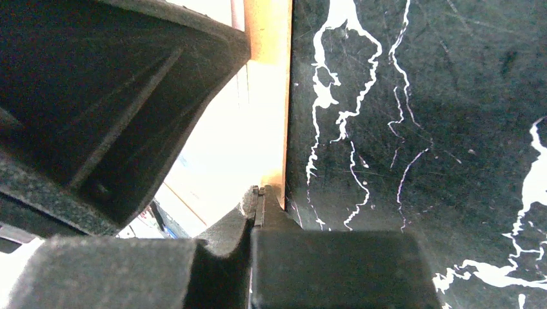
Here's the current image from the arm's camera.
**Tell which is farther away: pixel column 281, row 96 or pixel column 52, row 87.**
Pixel column 281, row 96

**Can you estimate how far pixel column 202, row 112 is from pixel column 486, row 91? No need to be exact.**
8 cm

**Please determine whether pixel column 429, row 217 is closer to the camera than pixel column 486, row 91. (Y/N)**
N

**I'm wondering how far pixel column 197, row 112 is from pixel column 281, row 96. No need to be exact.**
3 cm

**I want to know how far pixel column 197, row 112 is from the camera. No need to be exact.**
10 cm

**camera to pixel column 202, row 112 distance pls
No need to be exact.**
10 cm

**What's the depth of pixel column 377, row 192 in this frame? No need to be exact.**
11 cm

